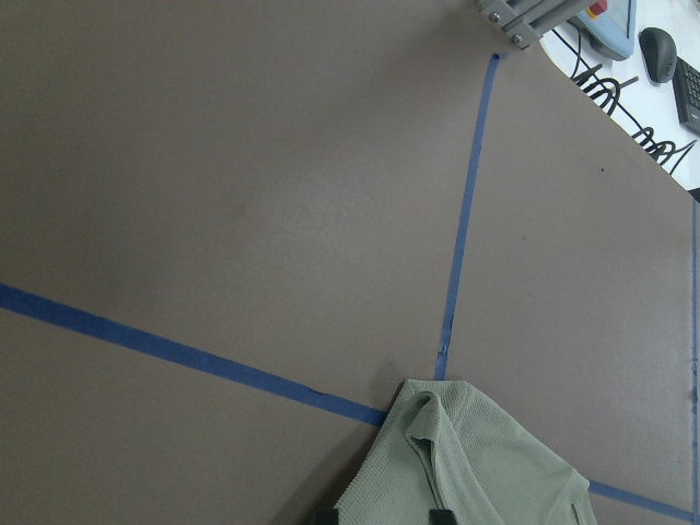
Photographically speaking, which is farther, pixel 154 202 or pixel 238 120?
pixel 238 120

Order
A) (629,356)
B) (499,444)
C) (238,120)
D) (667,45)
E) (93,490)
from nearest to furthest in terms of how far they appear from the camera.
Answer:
(93,490)
(238,120)
(499,444)
(629,356)
(667,45)

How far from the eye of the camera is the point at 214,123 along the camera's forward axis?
0.966 ft

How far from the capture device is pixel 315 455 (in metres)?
0.29

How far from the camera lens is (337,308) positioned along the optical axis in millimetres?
319

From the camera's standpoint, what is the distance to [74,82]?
0.841ft

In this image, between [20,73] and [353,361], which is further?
[353,361]

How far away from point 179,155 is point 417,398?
21.2 centimetres

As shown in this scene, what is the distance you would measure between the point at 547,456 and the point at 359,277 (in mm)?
222

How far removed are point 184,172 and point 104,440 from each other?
0.463ft

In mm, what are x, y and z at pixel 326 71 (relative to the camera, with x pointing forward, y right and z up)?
(352, -17, 134)

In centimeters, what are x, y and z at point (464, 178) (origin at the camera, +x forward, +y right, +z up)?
(41.5, 9.3, 7.1)

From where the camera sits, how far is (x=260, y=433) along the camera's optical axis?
0.28 metres

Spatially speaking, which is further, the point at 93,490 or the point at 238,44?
the point at 238,44

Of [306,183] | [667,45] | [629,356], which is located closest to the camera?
[306,183]

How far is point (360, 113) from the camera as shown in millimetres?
362

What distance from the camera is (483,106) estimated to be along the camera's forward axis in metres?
0.45

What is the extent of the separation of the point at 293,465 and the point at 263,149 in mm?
186

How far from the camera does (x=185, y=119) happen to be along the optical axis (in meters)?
0.28

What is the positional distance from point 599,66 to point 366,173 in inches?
22.46

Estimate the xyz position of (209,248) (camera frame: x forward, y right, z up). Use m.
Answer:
(0.279, -0.077, 0.009)

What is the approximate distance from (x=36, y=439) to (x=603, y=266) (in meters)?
0.50

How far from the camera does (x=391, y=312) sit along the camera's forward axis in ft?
1.13
